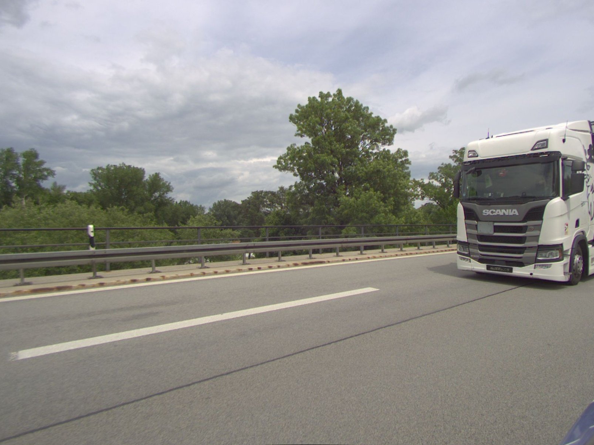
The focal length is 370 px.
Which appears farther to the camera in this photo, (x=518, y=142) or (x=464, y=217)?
(x=464, y=217)

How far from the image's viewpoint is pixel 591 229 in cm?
875

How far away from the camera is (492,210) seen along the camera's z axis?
8852 millimetres

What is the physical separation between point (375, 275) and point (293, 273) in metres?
2.09

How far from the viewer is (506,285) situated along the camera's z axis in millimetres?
8143

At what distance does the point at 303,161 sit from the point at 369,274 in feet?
85.1

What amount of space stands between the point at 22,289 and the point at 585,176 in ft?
38.2

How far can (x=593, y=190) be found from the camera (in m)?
8.88

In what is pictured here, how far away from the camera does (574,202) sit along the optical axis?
26.4 feet

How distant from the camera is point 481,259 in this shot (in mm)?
9125

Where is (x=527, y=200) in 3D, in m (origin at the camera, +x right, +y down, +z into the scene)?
(5.22, -0.47, 8.18)

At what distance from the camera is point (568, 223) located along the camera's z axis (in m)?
7.87

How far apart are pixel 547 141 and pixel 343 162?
28.7m

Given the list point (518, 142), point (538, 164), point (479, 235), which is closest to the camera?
point (518, 142)

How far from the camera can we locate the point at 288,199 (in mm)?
37071

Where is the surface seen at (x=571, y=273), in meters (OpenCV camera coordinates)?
(6.06, 1.07, 7.94)

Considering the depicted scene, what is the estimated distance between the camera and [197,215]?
3584 centimetres

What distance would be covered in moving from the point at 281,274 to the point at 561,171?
6839 mm

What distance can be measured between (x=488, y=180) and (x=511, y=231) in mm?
2226

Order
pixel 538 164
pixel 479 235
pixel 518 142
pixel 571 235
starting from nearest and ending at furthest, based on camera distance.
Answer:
pixel 571 235 → pixel 518 142 → pixel 479 235 → pixel 538 164

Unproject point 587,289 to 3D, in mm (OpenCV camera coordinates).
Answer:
(6183, 1368, 7655)

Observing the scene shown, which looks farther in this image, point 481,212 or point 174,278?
point 481,212

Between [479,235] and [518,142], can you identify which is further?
[479,235]
